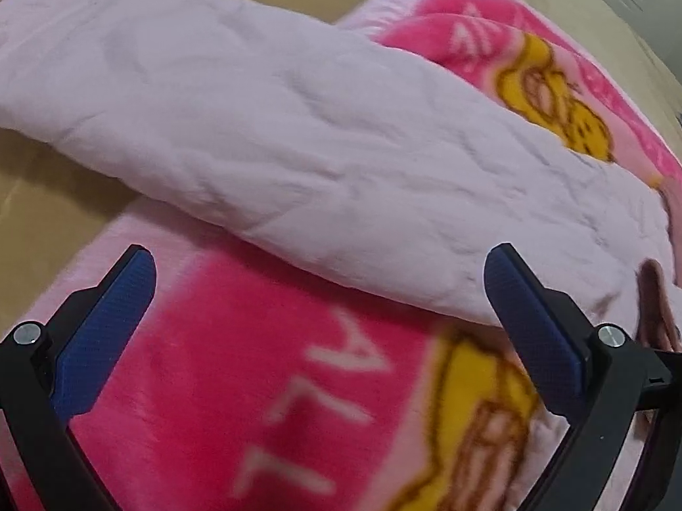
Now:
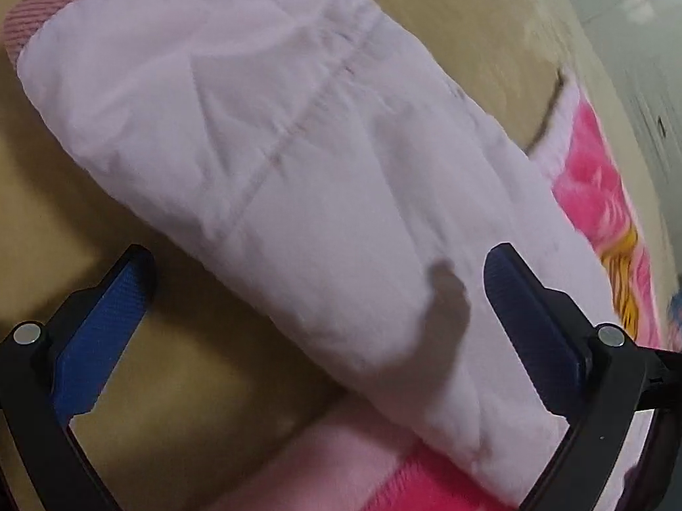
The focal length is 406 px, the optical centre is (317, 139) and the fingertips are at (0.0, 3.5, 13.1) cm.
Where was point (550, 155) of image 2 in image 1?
[374, 8]
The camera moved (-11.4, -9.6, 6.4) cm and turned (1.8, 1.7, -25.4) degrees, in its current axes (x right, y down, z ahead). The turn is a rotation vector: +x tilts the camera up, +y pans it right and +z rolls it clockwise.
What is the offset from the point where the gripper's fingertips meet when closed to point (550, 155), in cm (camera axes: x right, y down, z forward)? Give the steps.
In image 1: (374, 8)
Lens distortion: too large to triangulate
Depth by eye ≈ 30.9 cm
Right of the camera ≈ 20.1 cm
Down from the camera ≈ 1.4 cm
Offset = (right, down, depth) − fingertips = (20.1, 1.4, 30.9) − (0.0, 3.5, 13.1) = (20.1, -2.1, 17.8) cm
Between the fingers? no
